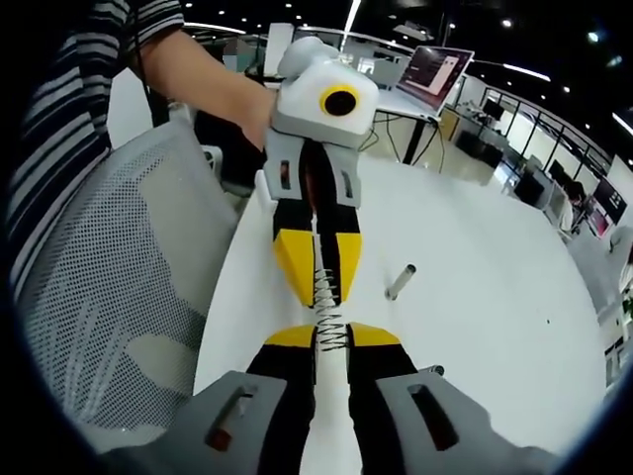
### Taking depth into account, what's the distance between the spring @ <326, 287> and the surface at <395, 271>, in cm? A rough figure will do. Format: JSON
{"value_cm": 16}

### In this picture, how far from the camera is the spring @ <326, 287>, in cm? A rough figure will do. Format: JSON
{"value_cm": 13}

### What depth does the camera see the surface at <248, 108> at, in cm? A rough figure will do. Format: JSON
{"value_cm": 18}

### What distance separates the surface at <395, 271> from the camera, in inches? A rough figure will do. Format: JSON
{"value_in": 11}

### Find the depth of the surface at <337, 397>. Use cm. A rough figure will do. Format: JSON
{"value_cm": 15}

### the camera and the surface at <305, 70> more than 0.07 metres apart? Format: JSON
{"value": true}

